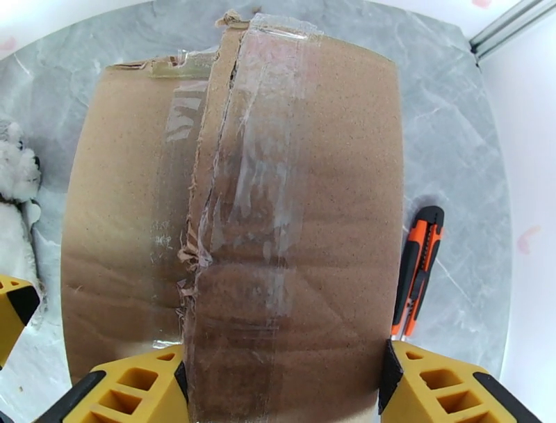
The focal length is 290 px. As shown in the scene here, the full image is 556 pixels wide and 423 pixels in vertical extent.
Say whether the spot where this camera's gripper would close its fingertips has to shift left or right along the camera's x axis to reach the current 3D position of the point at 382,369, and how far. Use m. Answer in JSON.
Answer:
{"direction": "right", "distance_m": 0.025}

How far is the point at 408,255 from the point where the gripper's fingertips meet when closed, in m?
0.225

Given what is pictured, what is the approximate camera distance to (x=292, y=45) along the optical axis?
87 millimetres

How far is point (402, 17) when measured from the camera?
321 millimetres

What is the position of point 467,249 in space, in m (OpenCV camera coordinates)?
(0.223, 0.044, 0.308)

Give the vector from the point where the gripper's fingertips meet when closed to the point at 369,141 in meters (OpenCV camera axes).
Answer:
(0.024, -0.072, 0.000)

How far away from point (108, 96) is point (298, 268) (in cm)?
10.2

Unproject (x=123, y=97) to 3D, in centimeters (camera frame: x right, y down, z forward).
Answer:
(-6.7, -4.8, 9.8)

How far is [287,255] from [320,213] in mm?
15

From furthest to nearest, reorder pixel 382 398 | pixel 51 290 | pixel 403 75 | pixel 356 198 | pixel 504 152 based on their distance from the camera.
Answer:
pixel 504 152
pixel 403 75
pixel 51 290
pixel 356 198
pixel 382 398

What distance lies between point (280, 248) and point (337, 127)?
41 mm

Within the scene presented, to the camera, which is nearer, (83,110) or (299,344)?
(299,344)

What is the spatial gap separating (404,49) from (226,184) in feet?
1.172

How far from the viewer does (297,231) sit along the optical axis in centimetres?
8.2

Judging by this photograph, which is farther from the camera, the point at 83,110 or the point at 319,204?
the point at 83,110

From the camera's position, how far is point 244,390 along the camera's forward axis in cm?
7.3

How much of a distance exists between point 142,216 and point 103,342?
0.189ft

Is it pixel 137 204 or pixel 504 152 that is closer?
pixel 137 204

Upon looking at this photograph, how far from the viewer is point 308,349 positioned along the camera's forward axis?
79mm

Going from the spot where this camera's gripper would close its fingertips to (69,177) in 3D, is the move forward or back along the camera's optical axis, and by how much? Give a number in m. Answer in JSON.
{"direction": "forward", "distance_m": 0.147}

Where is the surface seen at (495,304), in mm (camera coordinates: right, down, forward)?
(296, 128, 315)

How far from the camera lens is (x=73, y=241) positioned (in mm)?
94

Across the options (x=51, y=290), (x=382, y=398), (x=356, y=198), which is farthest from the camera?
(x=51, y=290)

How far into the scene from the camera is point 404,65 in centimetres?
31.2

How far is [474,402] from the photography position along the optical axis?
4.8 centimetres

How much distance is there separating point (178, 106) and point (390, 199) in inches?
3.25

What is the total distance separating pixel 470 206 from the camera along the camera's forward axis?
31.3 cm
